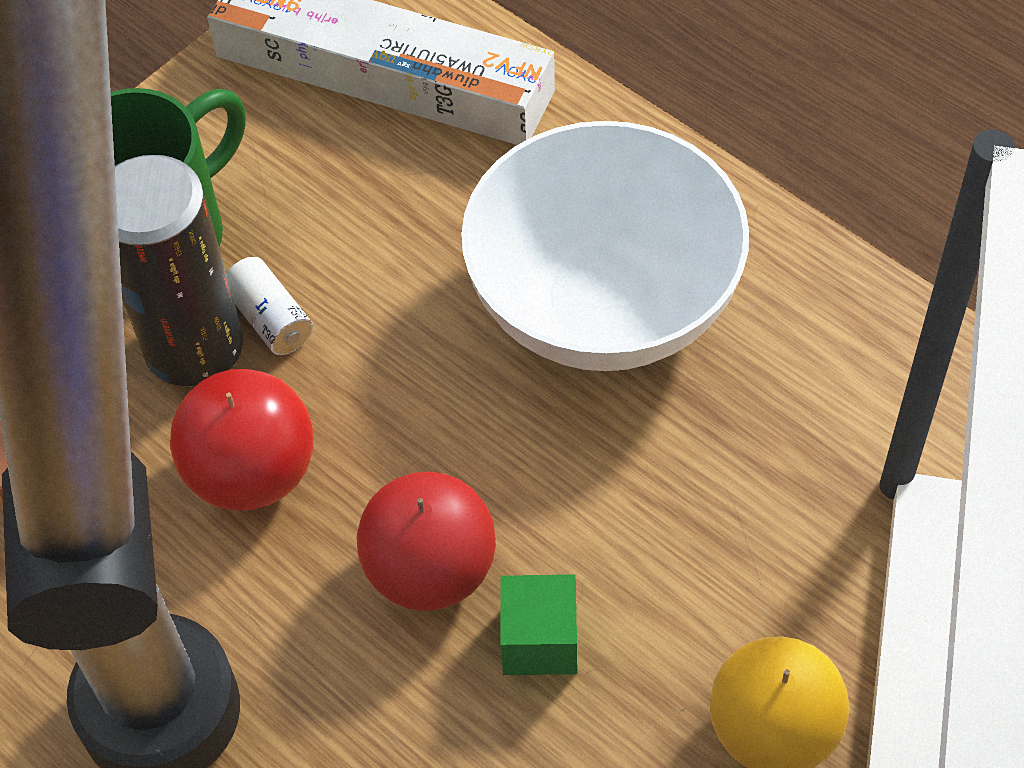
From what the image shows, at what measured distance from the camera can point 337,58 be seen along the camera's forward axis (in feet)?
3.498

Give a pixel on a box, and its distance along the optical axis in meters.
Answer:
[393,60], 1.059 meters

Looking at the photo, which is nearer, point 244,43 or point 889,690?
point 889,690

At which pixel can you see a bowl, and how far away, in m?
[605, 244], 1.024 m

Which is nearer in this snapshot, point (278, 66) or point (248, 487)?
point (248, 487)

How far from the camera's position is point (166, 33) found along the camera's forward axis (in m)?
2.337

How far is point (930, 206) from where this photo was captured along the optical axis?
216.0cm

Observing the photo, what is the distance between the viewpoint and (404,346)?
1000 millimetres

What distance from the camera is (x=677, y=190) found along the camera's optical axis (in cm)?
100.8

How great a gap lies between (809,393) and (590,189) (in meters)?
0.163

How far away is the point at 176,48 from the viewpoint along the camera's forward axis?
7.622 ft

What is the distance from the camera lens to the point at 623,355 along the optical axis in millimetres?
926

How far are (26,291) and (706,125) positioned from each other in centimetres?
172.8

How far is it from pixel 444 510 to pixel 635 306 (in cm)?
18.7

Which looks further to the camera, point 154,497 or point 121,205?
point 154,497

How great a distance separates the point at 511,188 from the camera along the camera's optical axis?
3.287ft

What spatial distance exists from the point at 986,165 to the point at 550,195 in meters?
0.341

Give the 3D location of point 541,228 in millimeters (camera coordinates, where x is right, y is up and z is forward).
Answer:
(16, 84, 1019)

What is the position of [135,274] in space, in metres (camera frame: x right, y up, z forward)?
(-0.179, 0.052, 0.901)
